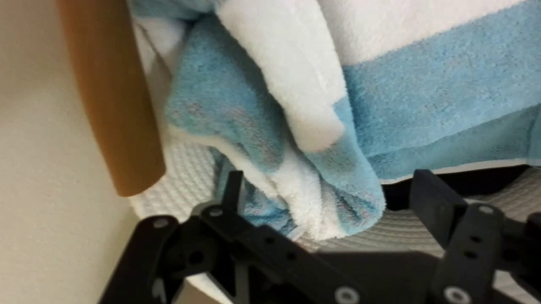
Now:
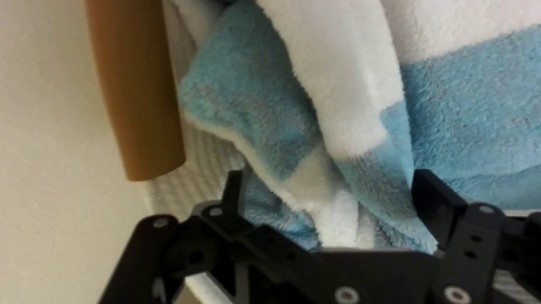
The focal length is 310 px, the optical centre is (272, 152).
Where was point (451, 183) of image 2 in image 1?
[385, 155]
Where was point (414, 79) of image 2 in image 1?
[353, 78]
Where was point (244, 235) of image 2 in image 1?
on the gripper
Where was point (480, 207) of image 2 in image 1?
on the gripper
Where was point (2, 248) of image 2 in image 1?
out of view
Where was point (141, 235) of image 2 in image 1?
on the gripper
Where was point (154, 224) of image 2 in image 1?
on the gripper
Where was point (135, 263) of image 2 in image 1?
on the gripper
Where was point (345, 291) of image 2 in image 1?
on the gripper
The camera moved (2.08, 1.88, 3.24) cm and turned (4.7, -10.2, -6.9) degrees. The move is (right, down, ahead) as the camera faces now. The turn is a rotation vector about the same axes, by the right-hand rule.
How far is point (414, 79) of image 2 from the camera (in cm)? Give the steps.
Match in image 1: (353, 78)
Lens distortion: small
With the camera's turn undone = (353, 78) rotated by (-4.7, 10.2, 6.9) degrees = (421, 115)
Shift in y = 115 - 79 = 36 px
Pixels from centre = 115 - 152 = -37 px
Depth = (focal length * move down - pixels from centre * move ahead) / shift = (310 * 1.88 - (-37) * 3.24) / 36 = (582.8 - (-119.88)) / 36 = 702.68 / 36 = 19.5 cm
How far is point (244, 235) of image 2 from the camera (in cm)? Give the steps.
Match in image 1: it moves with the camera, so can't triangulate
Depth: about 9.4 cm
